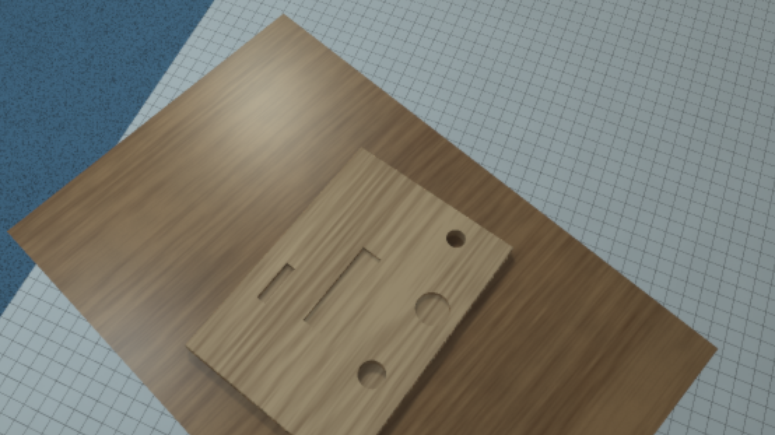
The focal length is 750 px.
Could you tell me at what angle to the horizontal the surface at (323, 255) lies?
0°.

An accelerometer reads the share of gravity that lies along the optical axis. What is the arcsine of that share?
65°.

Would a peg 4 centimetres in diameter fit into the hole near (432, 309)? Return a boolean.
False

